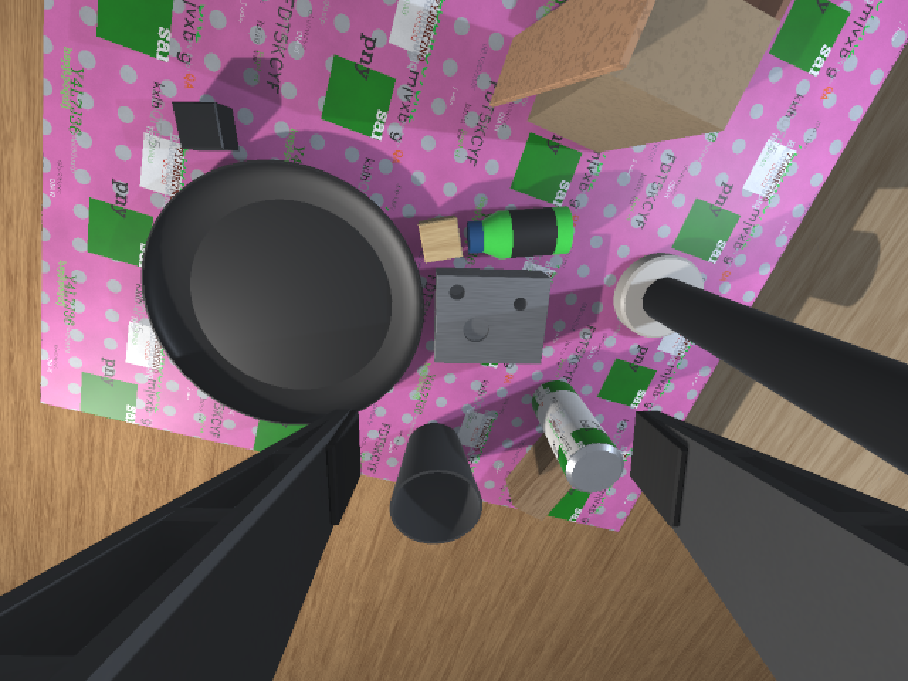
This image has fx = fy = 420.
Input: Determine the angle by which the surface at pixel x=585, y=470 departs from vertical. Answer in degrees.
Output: 90
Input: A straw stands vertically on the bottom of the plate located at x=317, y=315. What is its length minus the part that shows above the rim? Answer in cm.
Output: 2.0
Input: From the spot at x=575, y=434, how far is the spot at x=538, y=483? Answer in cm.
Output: 12.2
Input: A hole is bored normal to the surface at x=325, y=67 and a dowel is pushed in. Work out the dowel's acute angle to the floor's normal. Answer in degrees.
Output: 0
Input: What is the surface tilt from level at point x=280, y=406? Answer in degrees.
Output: 25
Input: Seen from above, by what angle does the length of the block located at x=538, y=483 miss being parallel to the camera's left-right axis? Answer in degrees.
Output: 56
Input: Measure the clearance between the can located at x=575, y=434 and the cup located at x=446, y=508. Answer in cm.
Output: 8.2
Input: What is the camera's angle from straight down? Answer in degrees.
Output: 21
